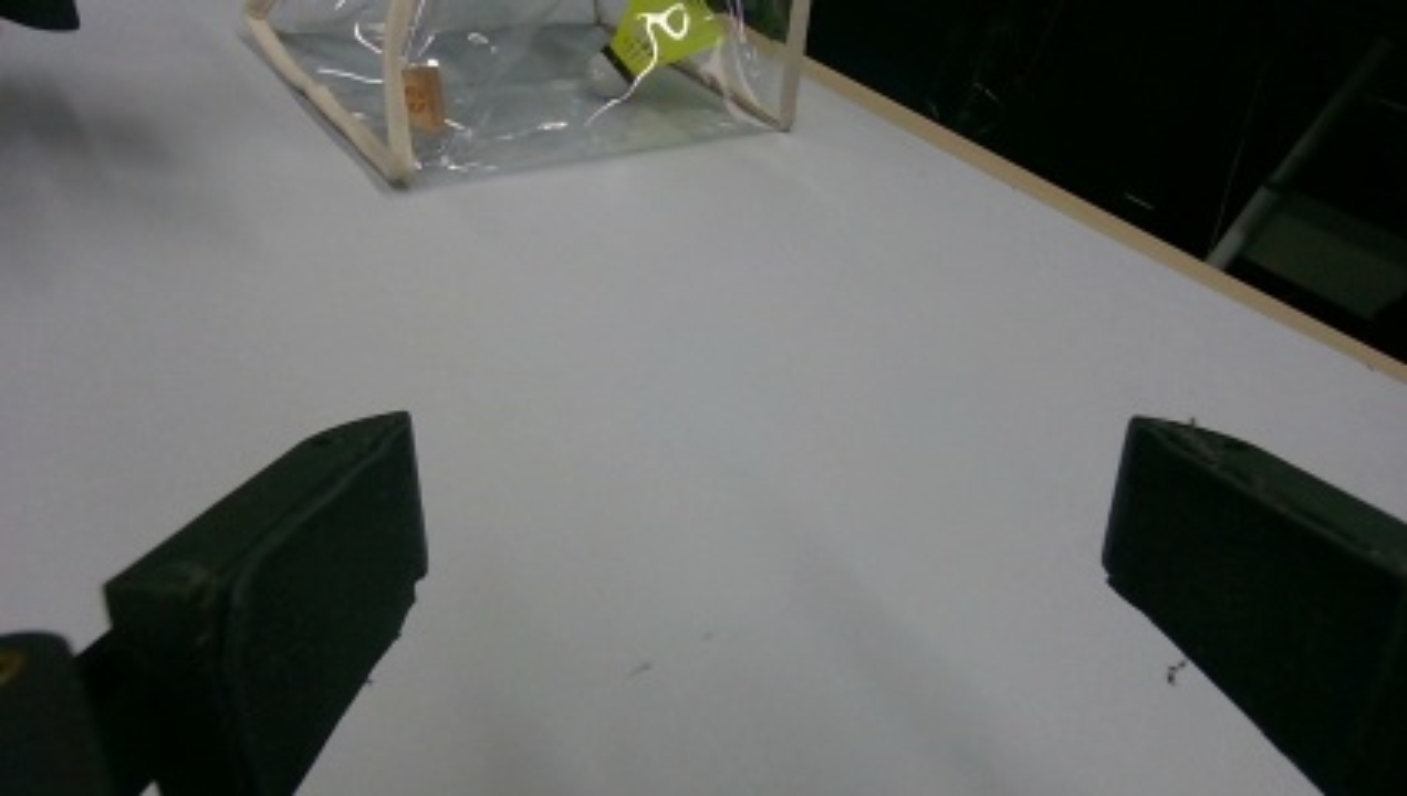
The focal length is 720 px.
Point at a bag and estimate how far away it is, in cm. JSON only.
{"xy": [496, 84], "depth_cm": 42.1}
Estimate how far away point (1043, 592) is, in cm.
21.4
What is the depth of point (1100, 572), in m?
0.223
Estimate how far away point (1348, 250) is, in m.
1.276
